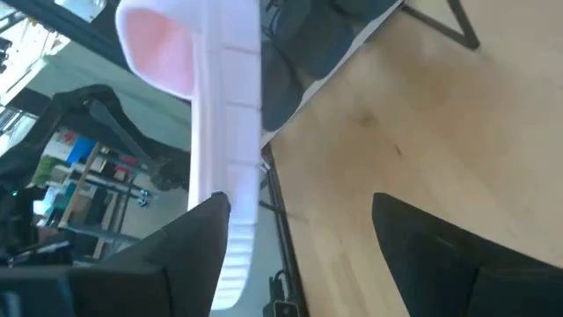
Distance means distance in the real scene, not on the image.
**Tell me the distance between the spot at (x=398, y=106) and the spot at (x=347, y=145).**
Estimated: 10.2 cm.

**Does the slide near (x=230, y=114) fall at a range of less than 18 cm from the camera?**
yes

